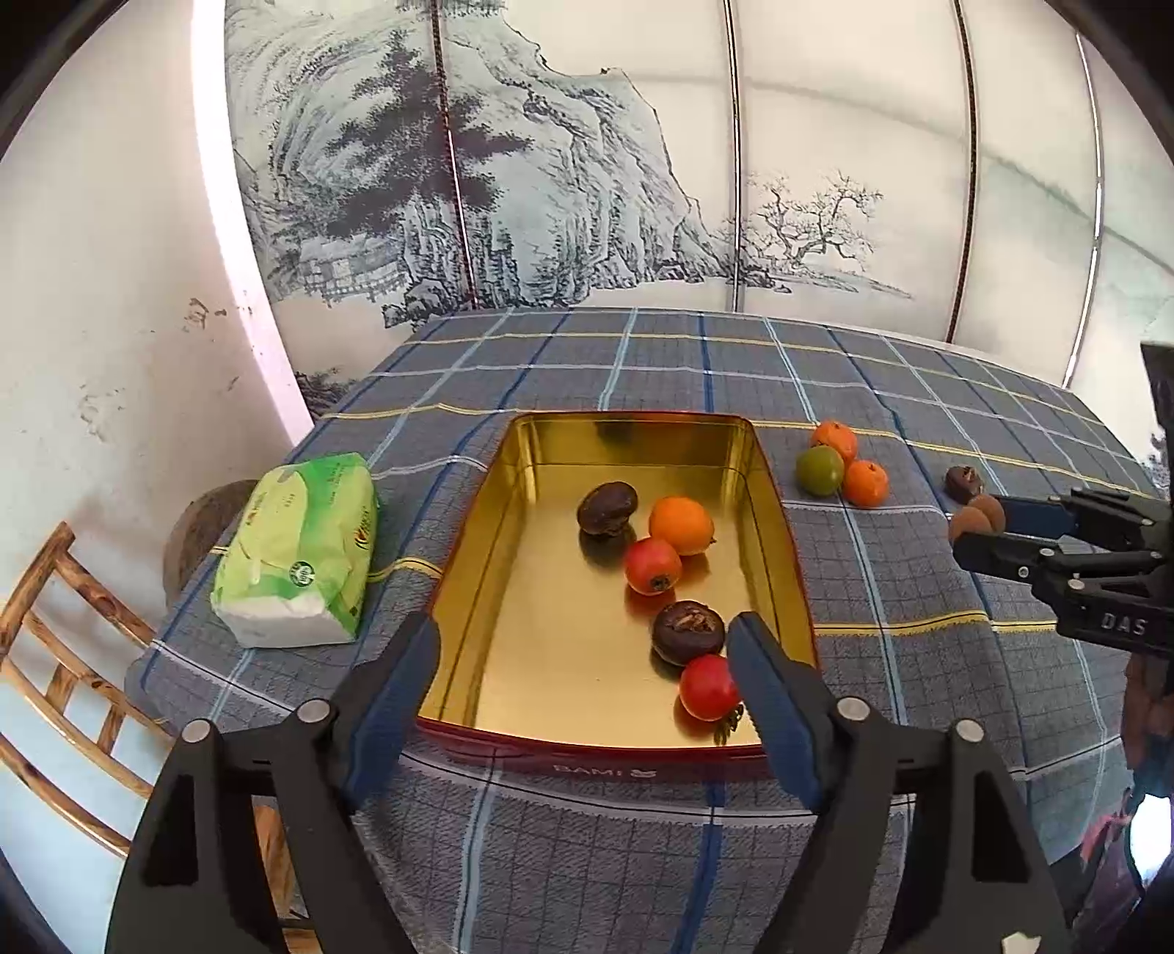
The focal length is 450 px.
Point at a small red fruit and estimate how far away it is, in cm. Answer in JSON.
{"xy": [650, 561], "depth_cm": 24.5}
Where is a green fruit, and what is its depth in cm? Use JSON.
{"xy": [821, 465], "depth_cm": 29.9}
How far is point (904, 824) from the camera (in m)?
0.133
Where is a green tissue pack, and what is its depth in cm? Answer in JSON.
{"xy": [291, 574], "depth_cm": 22.8}
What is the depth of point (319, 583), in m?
0.229
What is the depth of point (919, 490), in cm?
30.9
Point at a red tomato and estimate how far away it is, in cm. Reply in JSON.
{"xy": [706, 687], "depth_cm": 18.9}
